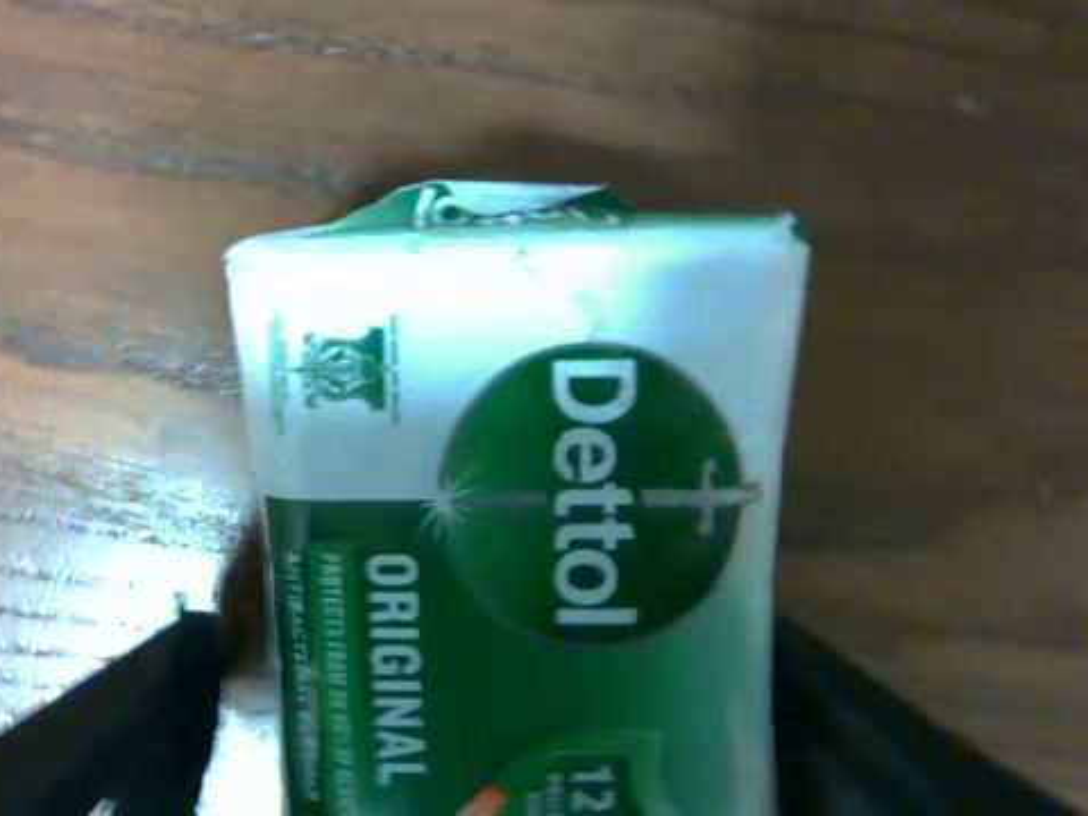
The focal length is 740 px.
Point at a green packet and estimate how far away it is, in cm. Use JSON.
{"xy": [515, 341], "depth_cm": 6.5}
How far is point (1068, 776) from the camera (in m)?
0.104
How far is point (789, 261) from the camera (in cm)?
6.5
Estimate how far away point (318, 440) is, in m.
0.069
